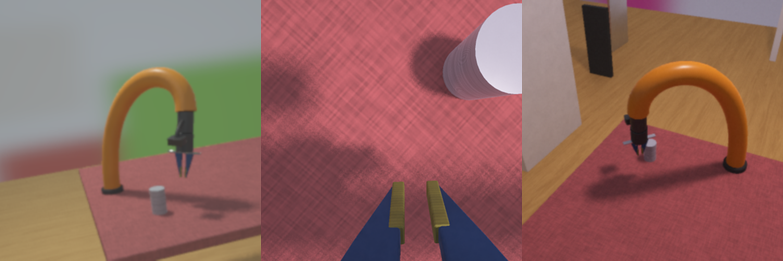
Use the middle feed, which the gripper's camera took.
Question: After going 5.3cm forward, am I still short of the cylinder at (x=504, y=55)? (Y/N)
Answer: N.

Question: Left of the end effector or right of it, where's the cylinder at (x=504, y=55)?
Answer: Easy: right.

